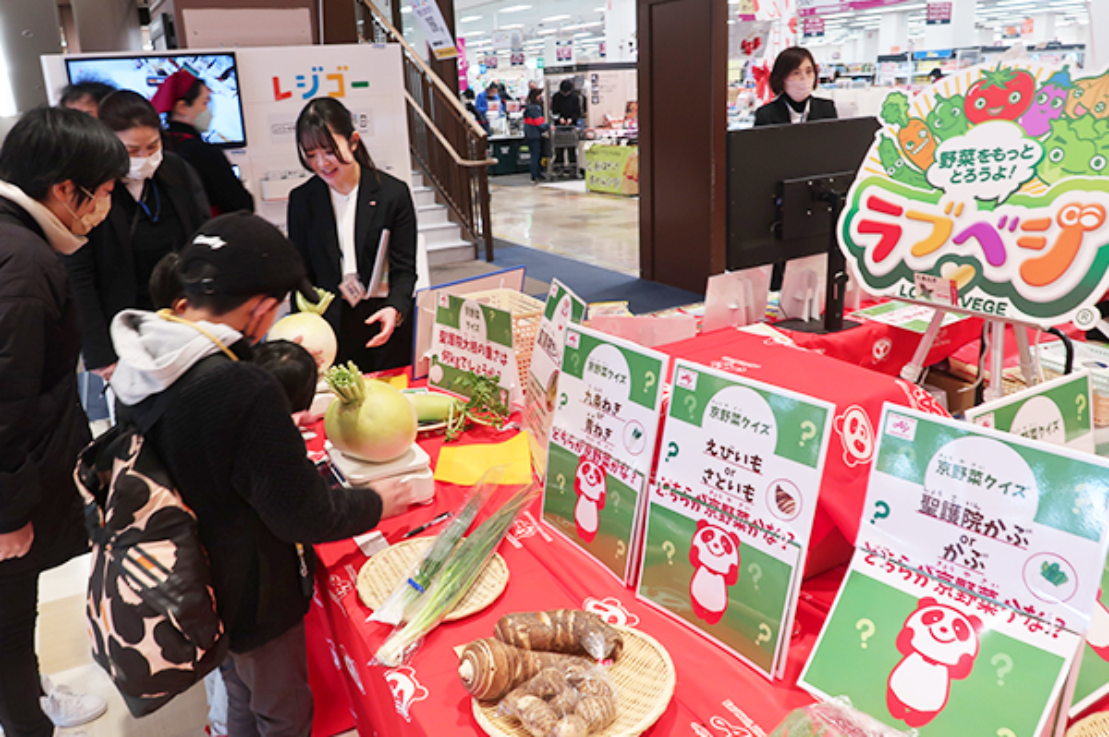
1. What is the true length of the cow print backpack located at x=145, y=569, not its size in pixels, in feet?
1.4 feet
2. how long is the black monitor stand located at x=819, y=218 actually, not in the image
Use feet.
1.2 feet
3. Which is closer: the woven tray located at x=407, y=558, the flat screen monitor located at x=159, y=71?
The woven tray
4. How long is the woven tray located at x=407, y=558 in actual size, in feet?
0.9 feet
5. From the camera's point of view, which is nearer: the person wearing face mask located at x=132, y=228 or the cow print backpack located at x=145, y=569?
The cow print backpack
